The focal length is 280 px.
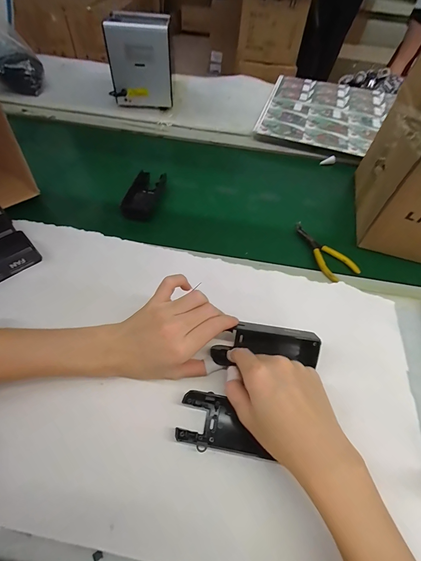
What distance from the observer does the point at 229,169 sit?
0.538m

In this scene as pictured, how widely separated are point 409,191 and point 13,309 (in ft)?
1.663

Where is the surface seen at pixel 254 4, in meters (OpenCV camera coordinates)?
(0.233, -1.465, 1.478)

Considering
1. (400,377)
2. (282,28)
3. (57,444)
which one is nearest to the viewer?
(57,444)

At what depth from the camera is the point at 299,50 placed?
66.24 inches

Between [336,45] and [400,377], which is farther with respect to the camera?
[336,45]

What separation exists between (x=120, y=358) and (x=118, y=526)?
132mm

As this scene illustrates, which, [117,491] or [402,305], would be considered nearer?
[117,491]

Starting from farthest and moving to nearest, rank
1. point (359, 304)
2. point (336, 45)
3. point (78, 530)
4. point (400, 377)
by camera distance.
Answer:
point (336, 45), point (359, 304), point (400, 377), point (78, 530)

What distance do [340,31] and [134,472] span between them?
2.424 meters

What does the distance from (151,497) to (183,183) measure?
0.435 meters

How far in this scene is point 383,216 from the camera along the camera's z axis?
383mm

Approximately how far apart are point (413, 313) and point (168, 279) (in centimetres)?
31.3

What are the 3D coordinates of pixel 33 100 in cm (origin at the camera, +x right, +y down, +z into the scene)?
(-43.1, -44.0, 68.9)

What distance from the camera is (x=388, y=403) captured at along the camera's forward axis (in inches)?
11.38

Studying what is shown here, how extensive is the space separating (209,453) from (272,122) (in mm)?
633

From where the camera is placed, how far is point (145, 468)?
257 mm

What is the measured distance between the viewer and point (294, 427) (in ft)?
0.668

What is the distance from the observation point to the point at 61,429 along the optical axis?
27.2cm

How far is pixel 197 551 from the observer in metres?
0.227

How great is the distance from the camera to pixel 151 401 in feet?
0.940

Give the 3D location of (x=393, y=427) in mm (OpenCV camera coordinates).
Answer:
(181, 145, 275)

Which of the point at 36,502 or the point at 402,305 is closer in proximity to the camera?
the point at 36,502
